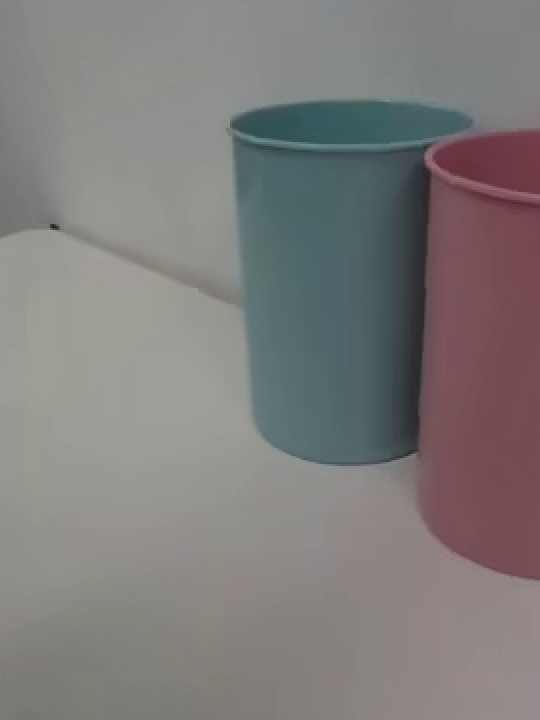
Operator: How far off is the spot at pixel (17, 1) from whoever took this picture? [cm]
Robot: 97.8 cm
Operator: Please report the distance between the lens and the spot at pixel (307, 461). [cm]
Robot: 56.3 cm
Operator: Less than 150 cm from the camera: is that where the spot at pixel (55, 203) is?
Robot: yes
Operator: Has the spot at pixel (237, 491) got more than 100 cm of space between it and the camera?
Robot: no
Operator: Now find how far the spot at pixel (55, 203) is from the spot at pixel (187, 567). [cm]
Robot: 73.1 cm
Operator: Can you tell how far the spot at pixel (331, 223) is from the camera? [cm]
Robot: 47.5 cm
